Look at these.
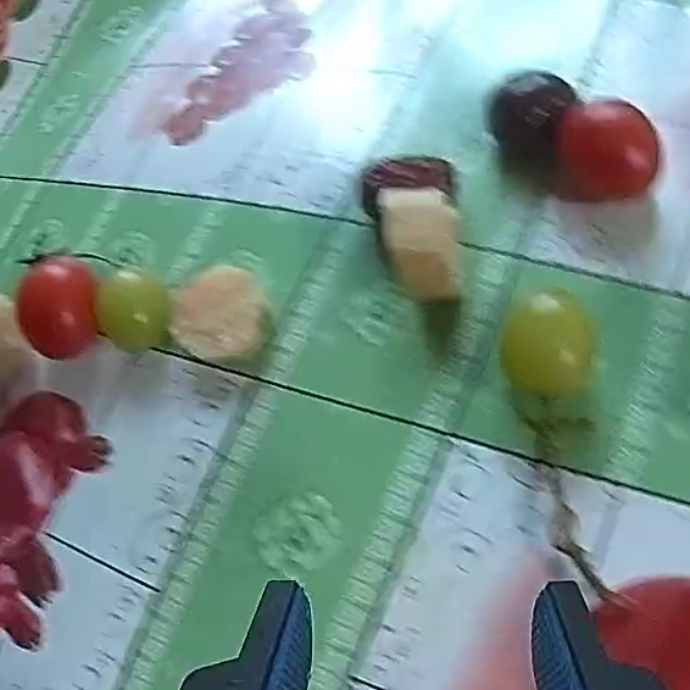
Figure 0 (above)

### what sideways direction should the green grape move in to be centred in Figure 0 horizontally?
Left

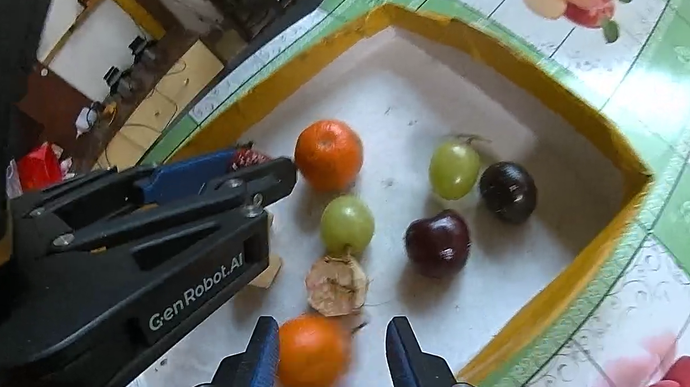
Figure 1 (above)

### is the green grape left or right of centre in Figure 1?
Right

